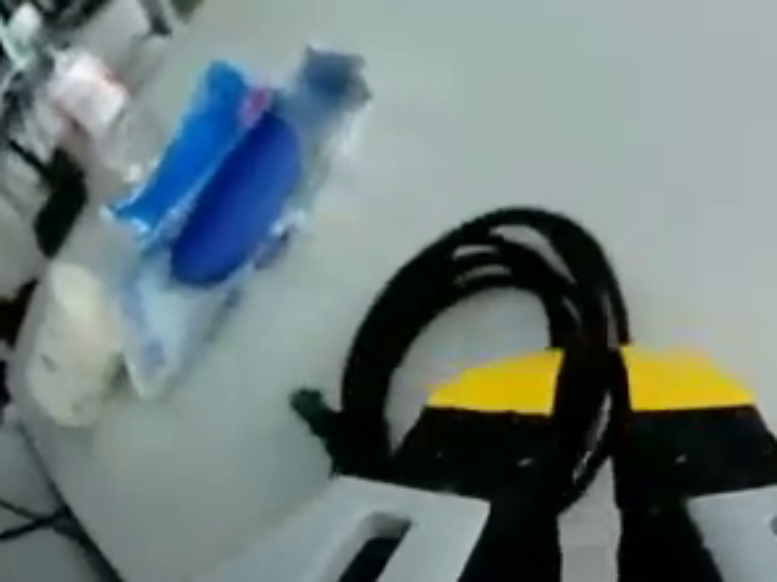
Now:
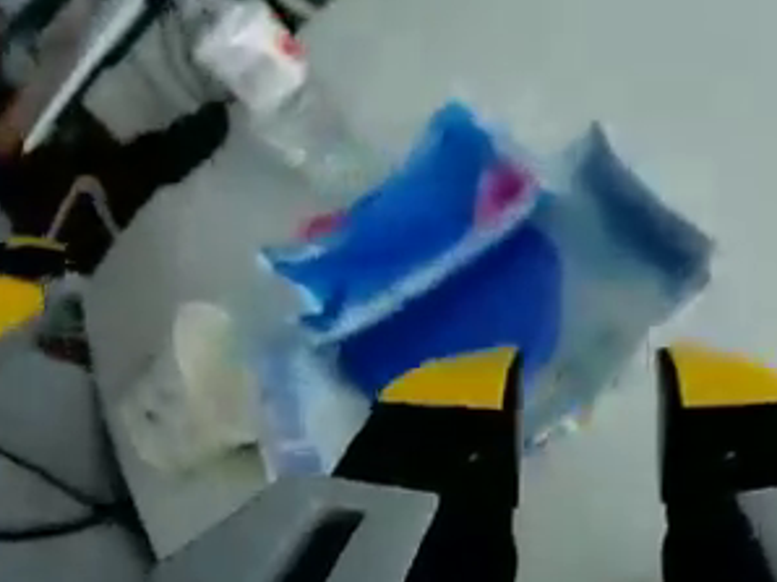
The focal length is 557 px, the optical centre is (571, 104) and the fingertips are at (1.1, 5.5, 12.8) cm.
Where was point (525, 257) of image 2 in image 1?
[268, 136]
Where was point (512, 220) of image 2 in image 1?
[257, 117]
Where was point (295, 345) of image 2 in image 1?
[140, 272]
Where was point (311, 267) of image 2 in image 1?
[139, 203]
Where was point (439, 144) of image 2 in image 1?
[209, 93]
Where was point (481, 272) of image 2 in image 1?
[242, 154]
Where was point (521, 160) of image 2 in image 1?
[264, 83]
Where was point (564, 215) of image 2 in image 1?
[291, 102]
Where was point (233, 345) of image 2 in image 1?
[101, 294]
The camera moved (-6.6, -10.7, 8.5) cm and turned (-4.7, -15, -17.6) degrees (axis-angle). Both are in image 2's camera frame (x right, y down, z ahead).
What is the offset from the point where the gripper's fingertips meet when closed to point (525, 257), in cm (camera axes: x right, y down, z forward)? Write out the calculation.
In image 1: (268, 136)
Lens distortion: large, but it mostly cancels out here
Without the rotation = (268, 136) rotated by (4.7, 15, 17.6) degrees = (445, 26)
Disparity in y = 26 - 257 = -231 px
Pixels from centre = 26 - 104 = -78 px
Depth = (focal length * move down - pixels from centre * move ahead) / disparity = (557 * (-10.7) - (-78) * 8.5) / (-231) = (-5959.9 - (-663)) / (-231) = -5296.9 / (-231) = 22.9 cm
Right of the camera ≈ -1.9 cm
Down from the camera ≈ 6.5 cm
Offset = (right, down, depth) - fingertips = (-1.9, 6.5, 22.9) - (1.1, 5.5, 12.8) = (-3.0, 1.0, 10.1) cm
Is that point where the fingertips would close? no
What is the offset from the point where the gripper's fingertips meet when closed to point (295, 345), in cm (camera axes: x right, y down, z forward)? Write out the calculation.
In image 1: (140, 272)
Lens distortion: too large to triangulate
Estimated depth ≈ 22.2 cm
Right of the camera ≈ -13.0 cm
Down from the camera ≈ 11.4 cm
Offset = (right, down, depth) - fingertips = (-13.0, 11.4, 22.2) - (1.1, 5.5, 12.8) = (-14.1, 5.9, 9.4) cm
Is that point where the fingertips would close? no
